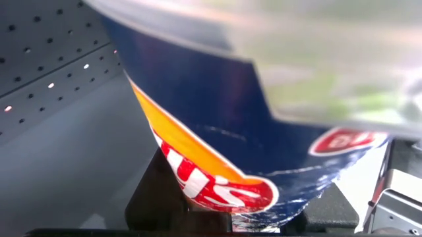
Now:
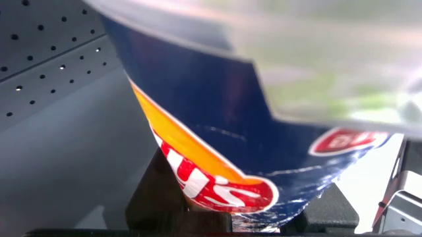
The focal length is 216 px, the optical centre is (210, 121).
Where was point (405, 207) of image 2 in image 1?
[393, 204]
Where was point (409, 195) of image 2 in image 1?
[396, 193]
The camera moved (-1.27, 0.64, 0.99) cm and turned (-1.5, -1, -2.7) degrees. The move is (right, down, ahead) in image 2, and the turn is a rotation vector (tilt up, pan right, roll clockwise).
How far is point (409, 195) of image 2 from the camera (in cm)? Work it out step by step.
Match in image 1: (396, 193)
Lens distortion: small
Corrected for the turn = (396, 193) rotated by (1.5, 1, 2.7) degrees = (397, 197)
Disparity in x = 397 - 409 = -12 px
Pixels from centre = 397 - 210 = 187 px
Depth = (focal length · move right - pixels from centre · move ahead) / disparity = (216 · (-1.27) - 187 · 0.99) / (-12) = (-274.32 - 185.13) / (-12) = -459.45 / (-12) = 38.3 cm
